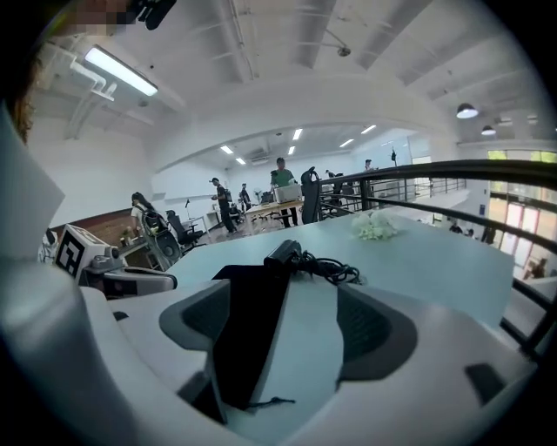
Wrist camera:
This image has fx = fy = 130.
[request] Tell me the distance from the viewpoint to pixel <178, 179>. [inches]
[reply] 132.2 in
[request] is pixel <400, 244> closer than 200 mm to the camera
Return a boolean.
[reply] false
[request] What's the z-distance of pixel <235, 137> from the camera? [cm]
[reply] 219.6 cm
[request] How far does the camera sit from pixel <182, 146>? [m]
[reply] 2.191 m
